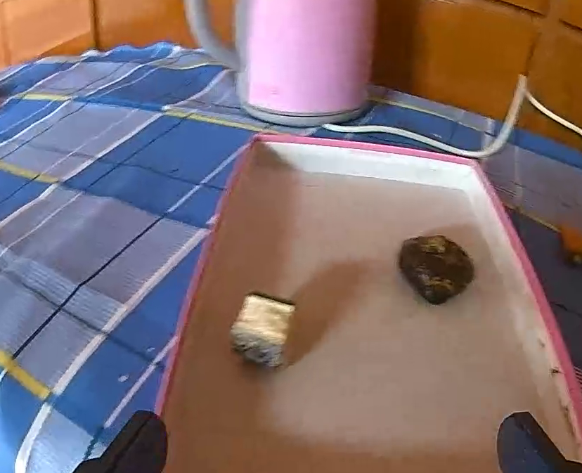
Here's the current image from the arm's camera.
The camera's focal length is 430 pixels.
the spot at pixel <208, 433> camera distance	17.1 centimetres.
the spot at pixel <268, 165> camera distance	34.3 centimetres.
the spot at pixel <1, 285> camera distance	23.8 centimetres.
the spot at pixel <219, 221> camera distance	25.0 centimetres.
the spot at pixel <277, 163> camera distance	34.4 centimetres.
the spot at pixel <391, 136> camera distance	41.3 centimetres.
